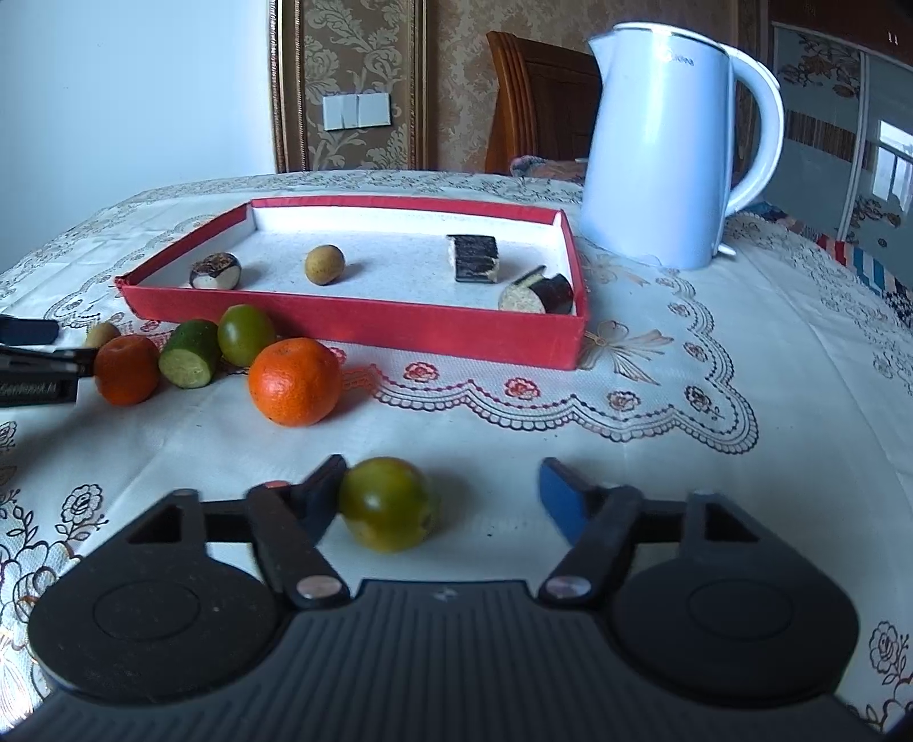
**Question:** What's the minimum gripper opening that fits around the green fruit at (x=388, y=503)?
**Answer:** 1.0 in.

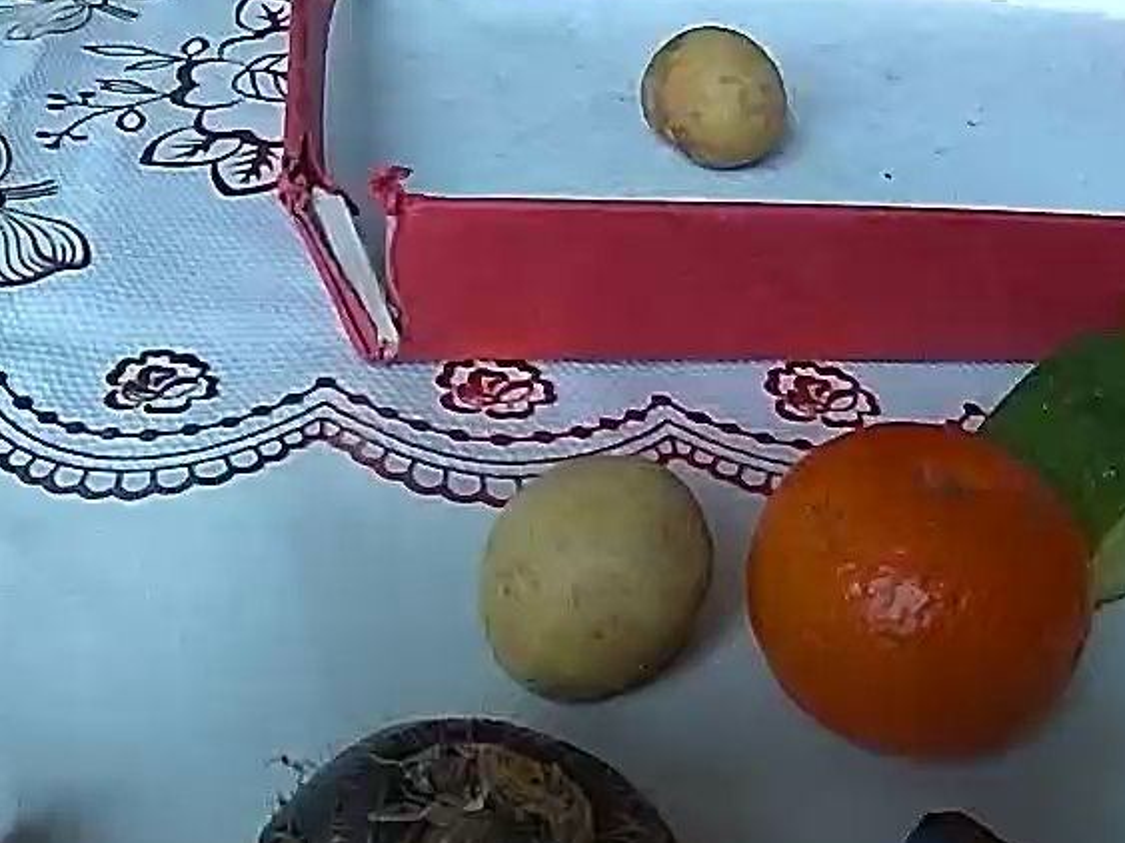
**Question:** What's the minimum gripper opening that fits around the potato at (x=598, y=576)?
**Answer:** 1.1 in.

